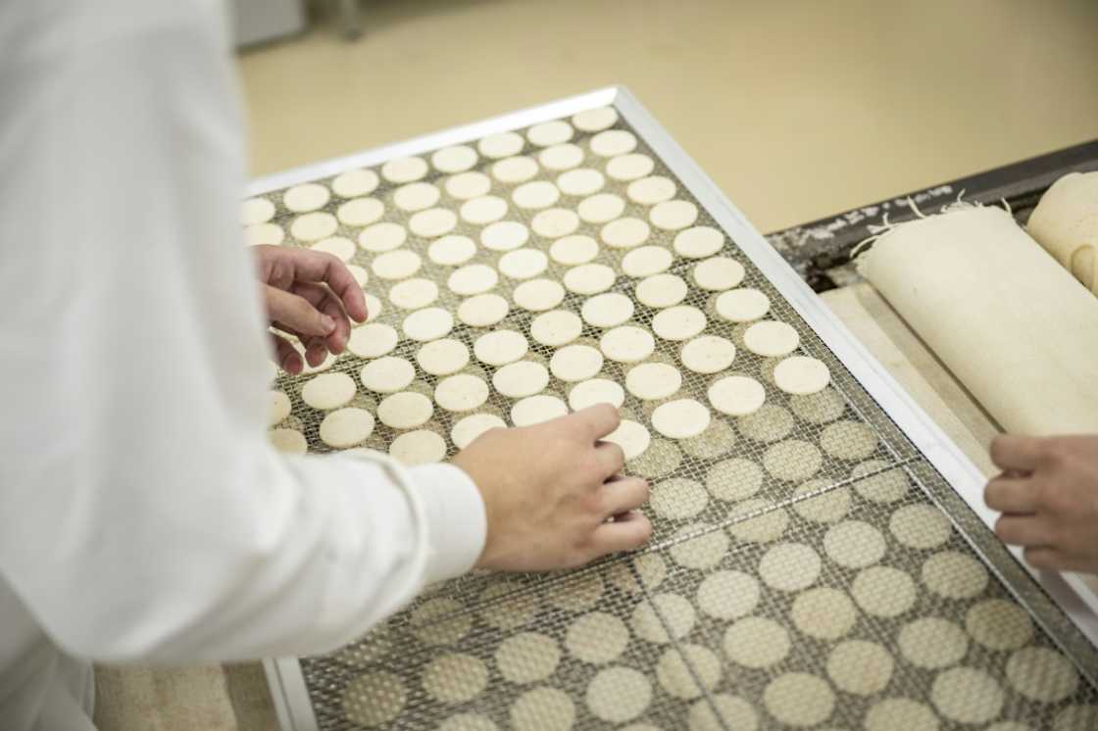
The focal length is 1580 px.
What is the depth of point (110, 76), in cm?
70.2
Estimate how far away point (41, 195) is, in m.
0.718
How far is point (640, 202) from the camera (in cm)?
132.3
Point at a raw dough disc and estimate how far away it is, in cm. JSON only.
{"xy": [967, 695], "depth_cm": 91.5}
